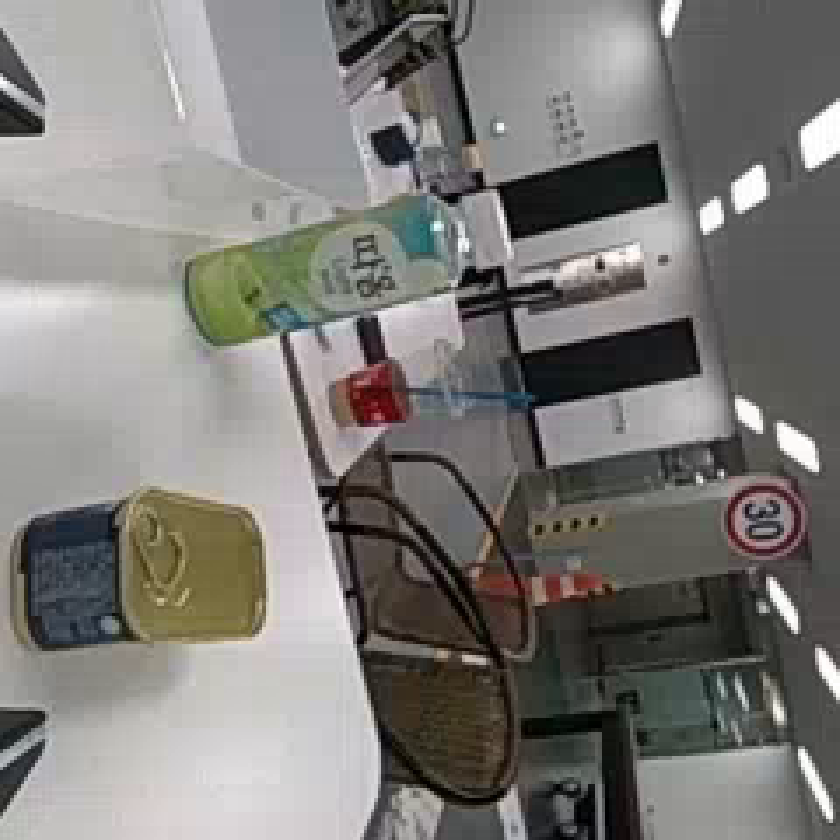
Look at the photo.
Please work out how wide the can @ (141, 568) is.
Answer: 5cm.
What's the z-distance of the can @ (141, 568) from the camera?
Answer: 26cm.
